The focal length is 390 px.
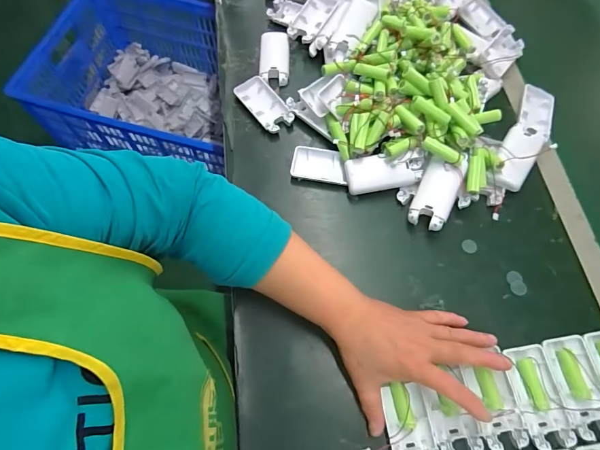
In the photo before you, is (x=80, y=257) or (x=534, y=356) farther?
(x=534, y=356)

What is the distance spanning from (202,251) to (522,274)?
368 mm

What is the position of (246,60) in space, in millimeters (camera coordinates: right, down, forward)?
(-83, -255, 604)

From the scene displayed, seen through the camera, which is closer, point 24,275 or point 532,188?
point 24,275

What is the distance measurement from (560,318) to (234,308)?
36.5cm

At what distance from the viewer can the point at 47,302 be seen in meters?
0.230

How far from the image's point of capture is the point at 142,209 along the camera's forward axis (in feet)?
1.061

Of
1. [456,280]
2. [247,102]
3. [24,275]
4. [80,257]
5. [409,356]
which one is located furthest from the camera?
[247,102]

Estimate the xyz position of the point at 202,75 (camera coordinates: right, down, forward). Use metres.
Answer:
(-0.362, -0.556, 1.441)

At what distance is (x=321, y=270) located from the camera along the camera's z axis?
39.3 centimetres

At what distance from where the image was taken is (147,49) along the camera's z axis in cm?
139.6

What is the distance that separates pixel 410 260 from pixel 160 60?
1.310 m

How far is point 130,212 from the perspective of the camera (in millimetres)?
313

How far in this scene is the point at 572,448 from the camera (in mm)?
375

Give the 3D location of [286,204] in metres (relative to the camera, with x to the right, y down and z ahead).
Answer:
(-0.017, -0.026, 0.495)

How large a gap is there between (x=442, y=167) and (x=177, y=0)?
108.5cm

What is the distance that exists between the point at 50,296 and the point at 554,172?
55.4 cm

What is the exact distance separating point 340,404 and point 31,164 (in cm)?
34.8

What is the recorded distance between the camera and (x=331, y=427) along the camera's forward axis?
1.295ft

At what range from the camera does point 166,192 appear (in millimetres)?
343

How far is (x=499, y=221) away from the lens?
1.578 feet

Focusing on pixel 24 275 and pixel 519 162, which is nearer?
pixel 24 275

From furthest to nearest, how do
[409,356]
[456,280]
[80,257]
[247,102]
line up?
1. [247,102]
2. [456,280]
3. [409,356]
4. [80,257]
